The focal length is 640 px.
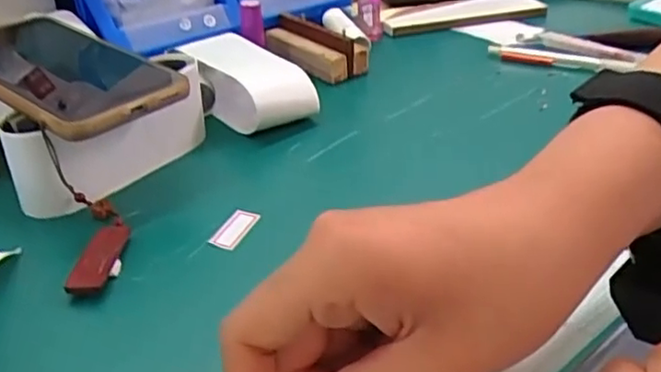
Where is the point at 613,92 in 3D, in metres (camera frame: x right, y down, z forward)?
(0.111, -0.037, 0.254)

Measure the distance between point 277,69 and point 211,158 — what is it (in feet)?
0.272

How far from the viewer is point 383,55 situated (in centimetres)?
55.1

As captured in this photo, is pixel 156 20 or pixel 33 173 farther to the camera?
pixel 156 20

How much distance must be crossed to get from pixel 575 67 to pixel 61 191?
15.66 inches

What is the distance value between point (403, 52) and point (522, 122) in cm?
13.7

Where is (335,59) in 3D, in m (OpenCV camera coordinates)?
(0.004, -0.099, 0.505)

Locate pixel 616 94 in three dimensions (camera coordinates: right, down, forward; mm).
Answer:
(112, -36, 252)

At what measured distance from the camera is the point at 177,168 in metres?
0.416

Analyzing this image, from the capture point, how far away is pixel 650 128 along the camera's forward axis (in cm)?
23.4

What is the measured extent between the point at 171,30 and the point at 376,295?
0.370 metres

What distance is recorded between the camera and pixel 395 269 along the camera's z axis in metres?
0.200

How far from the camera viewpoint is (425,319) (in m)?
0.205

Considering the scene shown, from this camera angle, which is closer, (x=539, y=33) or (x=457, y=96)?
(x=457, y=96)

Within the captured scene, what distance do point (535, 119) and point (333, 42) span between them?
0.165 meters

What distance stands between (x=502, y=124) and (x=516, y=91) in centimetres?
4.3

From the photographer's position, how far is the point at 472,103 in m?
0.497

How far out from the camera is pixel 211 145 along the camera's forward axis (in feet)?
1.450

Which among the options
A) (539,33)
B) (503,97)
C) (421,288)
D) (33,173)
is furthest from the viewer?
(539,33)

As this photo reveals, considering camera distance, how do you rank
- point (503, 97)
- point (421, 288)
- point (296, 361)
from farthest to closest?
1. point (503, 97)
2. point (296, 361)
3. point (421, 288)

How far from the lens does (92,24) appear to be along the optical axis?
1.582ft

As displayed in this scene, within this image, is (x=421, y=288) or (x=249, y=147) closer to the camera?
(x=421, y=288)

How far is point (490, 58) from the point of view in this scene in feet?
1.784
